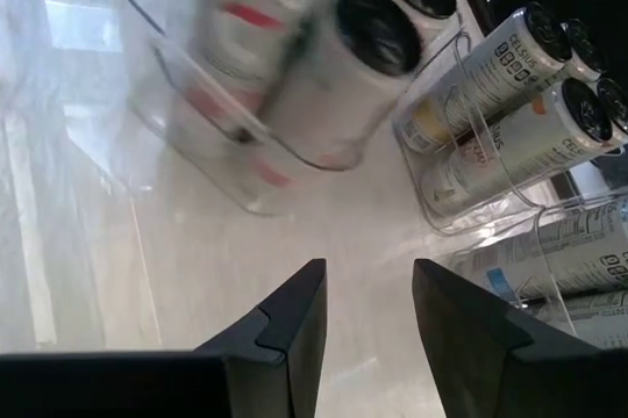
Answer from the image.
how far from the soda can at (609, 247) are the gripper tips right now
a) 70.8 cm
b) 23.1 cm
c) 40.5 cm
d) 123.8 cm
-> b) 23.1 cm
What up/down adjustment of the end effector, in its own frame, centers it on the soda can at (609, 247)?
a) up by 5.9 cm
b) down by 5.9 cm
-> b) down by 5.9 cm
